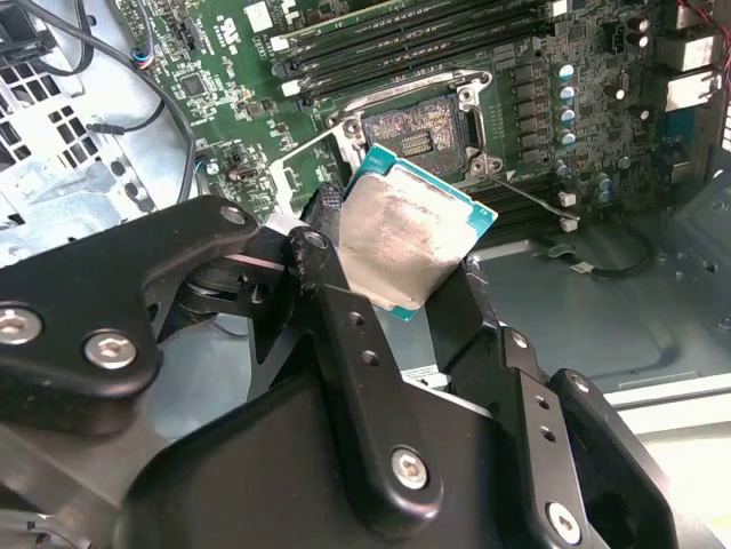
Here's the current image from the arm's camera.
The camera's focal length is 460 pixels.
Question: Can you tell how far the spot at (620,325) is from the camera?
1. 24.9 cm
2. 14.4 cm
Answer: 1

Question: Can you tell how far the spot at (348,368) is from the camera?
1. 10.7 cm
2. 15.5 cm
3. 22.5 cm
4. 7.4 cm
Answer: 4

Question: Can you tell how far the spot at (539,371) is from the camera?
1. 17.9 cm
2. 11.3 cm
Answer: 2

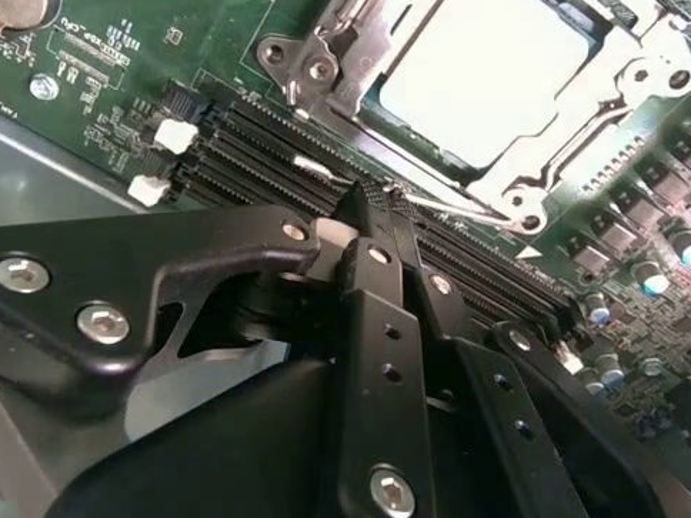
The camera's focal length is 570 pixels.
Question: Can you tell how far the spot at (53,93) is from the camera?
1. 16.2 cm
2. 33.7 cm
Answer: 1

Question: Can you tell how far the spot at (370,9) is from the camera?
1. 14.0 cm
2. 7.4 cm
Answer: 1

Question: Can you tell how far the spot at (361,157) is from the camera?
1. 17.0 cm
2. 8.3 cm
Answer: 1

